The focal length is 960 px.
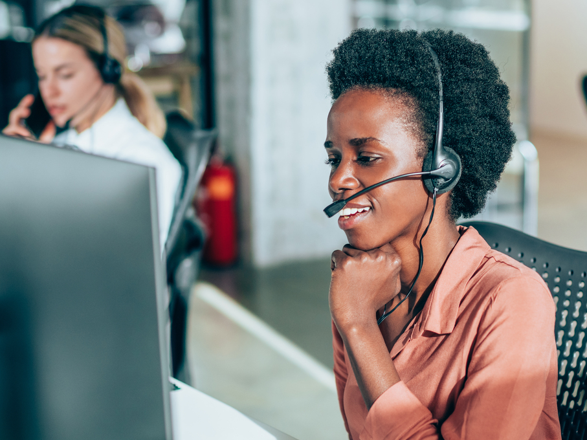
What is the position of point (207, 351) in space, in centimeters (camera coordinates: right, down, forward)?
(-32, 49, 357)

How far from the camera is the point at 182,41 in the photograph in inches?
194

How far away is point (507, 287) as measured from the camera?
1111 millimetres

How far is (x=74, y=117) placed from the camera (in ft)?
8.14

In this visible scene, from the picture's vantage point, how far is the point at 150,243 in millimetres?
713

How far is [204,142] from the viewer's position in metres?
2.25

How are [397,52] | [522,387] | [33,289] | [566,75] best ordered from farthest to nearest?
[566,75], [397,52], [522,387], [33,289]

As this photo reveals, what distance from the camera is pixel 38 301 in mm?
829

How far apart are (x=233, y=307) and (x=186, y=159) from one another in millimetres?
1898

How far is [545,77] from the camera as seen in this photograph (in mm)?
8537

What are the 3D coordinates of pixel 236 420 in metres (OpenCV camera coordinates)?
(-0.08, 0.30, 1.40)

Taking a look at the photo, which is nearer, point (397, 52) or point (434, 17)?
point (397, 52)

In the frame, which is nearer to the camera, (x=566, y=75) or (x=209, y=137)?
(x=209, y=137)

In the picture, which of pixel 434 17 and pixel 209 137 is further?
pixel 434 17

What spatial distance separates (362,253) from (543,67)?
25.6 ft

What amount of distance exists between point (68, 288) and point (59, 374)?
0.08 meters

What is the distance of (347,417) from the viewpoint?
50.4 inches

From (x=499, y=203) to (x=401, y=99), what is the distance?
4.22 meters

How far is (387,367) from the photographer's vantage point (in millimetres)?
1120

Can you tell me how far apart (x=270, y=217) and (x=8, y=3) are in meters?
1.66

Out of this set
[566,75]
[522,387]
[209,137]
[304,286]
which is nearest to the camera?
[522,387]

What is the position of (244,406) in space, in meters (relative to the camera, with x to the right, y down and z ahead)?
(-0.15, 0.59, 3.04)

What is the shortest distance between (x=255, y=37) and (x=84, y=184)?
12.6 feet
